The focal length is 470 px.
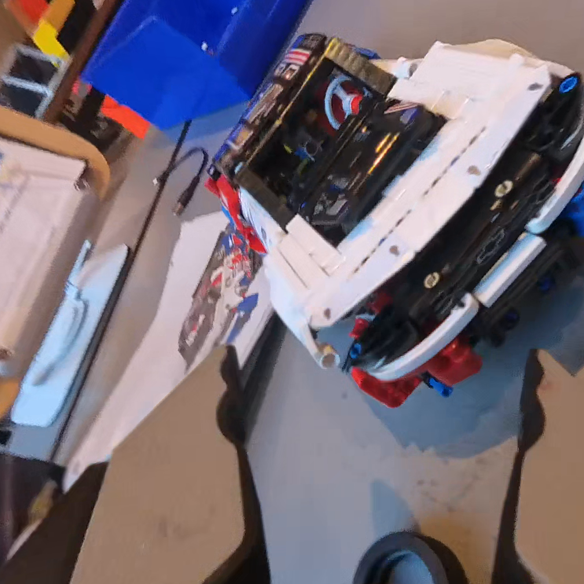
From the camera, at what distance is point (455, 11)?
33.2 centimetres

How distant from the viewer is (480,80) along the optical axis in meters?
0.159

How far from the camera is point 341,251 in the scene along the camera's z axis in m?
0.167

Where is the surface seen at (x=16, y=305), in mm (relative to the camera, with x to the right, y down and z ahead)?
(-236, 23, 481)

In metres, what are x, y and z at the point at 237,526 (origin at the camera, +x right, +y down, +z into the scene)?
(-0.008, 0.038, 0.072)

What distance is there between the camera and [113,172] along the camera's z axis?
310.4cm

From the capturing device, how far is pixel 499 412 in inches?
6.30

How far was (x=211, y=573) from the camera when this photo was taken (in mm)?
64

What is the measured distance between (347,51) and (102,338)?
417 millimetres

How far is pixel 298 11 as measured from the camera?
21.97 inches

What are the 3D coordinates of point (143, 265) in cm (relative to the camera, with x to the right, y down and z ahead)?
(-14.7, -1.8, 55.2)

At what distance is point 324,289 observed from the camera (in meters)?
0.158

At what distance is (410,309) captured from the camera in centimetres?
13.9
